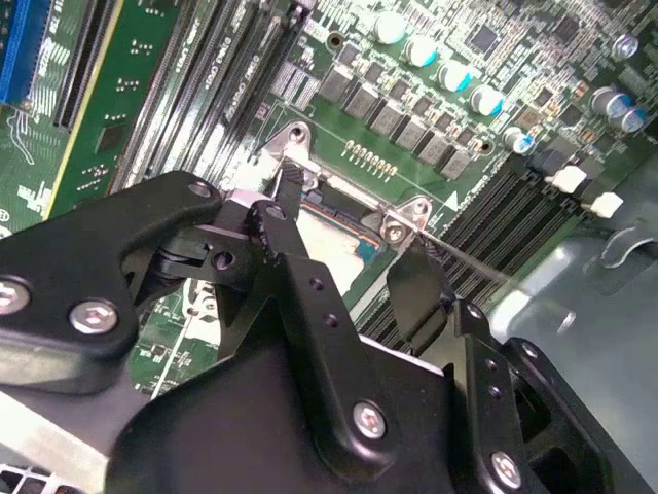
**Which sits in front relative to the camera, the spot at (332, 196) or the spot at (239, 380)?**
spot at (239, 380)

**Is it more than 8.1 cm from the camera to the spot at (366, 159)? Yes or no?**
Yes

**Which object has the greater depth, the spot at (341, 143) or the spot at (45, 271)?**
spot at (341, 143)

